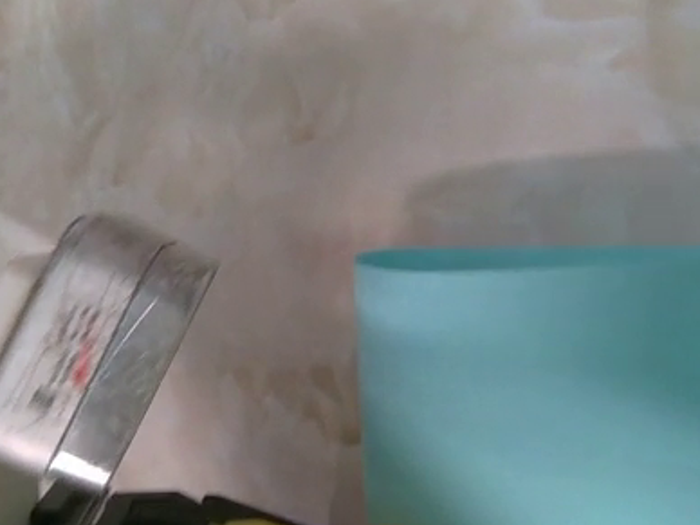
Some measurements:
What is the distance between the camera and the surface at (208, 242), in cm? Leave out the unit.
23.9

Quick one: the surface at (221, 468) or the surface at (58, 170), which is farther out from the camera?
surface at (58, 170)

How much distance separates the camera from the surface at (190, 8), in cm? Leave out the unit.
25.4

